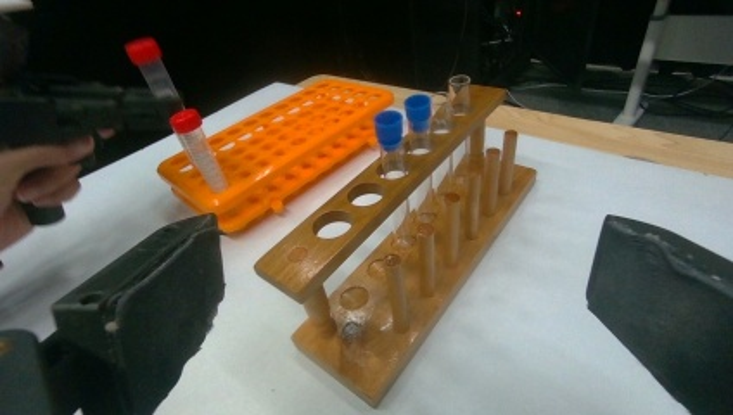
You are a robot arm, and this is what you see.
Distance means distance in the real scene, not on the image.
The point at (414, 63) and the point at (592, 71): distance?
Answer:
The vector from the point at (414, 63) to the point at (592, 71) has a length of 102.9 centimeters.
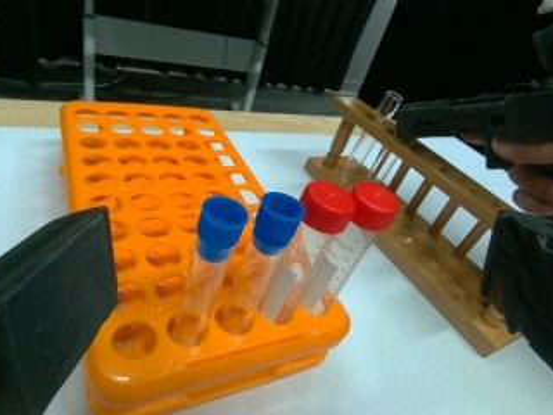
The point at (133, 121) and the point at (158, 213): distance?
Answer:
The vector from the point at (133, 121) to the point at (158, 213) has a length of 11.4 centimeters.
